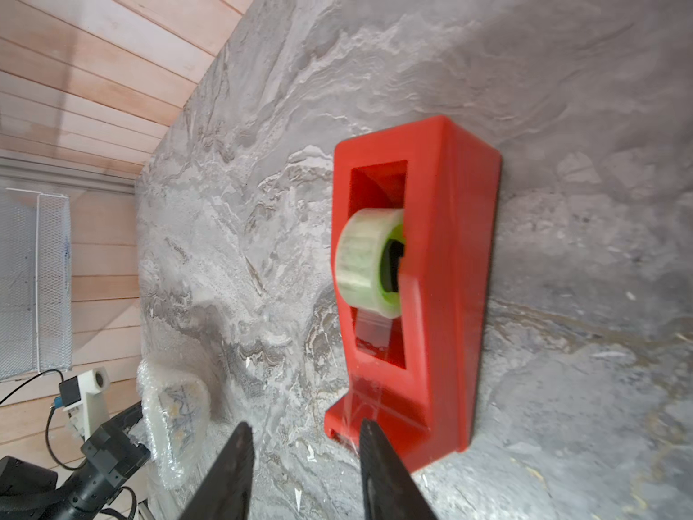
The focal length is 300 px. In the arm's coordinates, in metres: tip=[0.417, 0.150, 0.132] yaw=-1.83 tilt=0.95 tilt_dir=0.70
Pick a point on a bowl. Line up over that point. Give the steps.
Bowl: pixel (179, 412)
Going straight down, the gripper lands at: (423, 389)
Gap right in the picture ~ -0.267 m
Gap up in the picture ~ -0.089 m
Picture right, in the arm's axes = (cos(yaw), sin(yaw)) = (cos(-1.83), sin(-1.83)) = (-0.256, -0.967)
Picture up, in the arm's axes = (-sin(yaw), cos(yaw)) = (0.967, -0.256)
Move = gap right * picture right + gap up * picture up = -0.267 * (-0.256, -0.967) + (-0.089) * (0.967, -0.256) = (-0.018, 0.281) m
Target = tip + move = (0.417, 0.150) + (-0.018, 0.281) = (0.399, 0.431) m
Length of the move = sqrt((-0.018)**2 + 0.281**2) = 0.282 m
Already lined up (within 0.02 m)? 0.282 >= 0.02, so no
